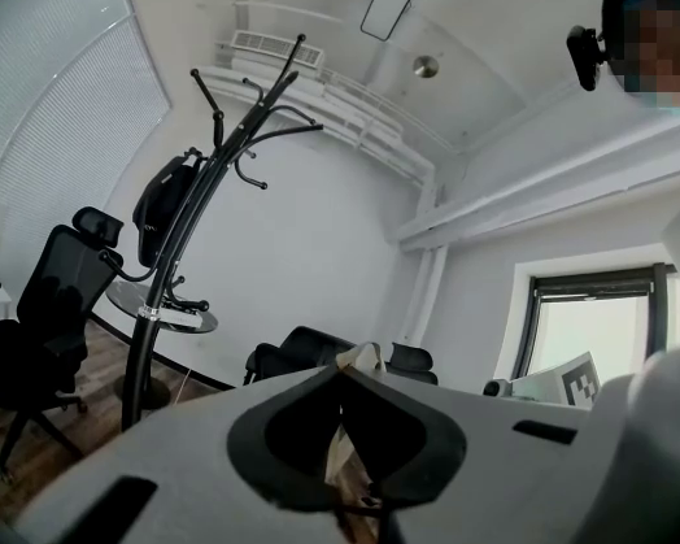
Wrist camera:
- I'm trying to figure out if the spot at pixel (278, 152) or the black folded umbrella near (160, 207) is closer to the camera. Which?
a. the black folded umbrella near (160, 207)
b. the spot at pixel (278, 152)
- a.
- Please compute the straight-line distance between the black folded umbrella near (160, 207) and the spot at pixel (278, 152).
a. 187 centimetres
b. 118 centimetres
- a.
- i need the depth for the spot at pixel (354, 295)
a. 190 centimetres
b. 129 centimetres
c. 279 centimetres
- a.
- Find out if the spot at pixel (460, 134) is farther than 80 centimetres from the camera
a. Yes
b. No
- a.
- Tell me how far into the scene the spot at pixel (230, 346) sits, measured from the camera.
a. 264 centimetres
b. 450 centimetres
c. 155 centimetres
- c.
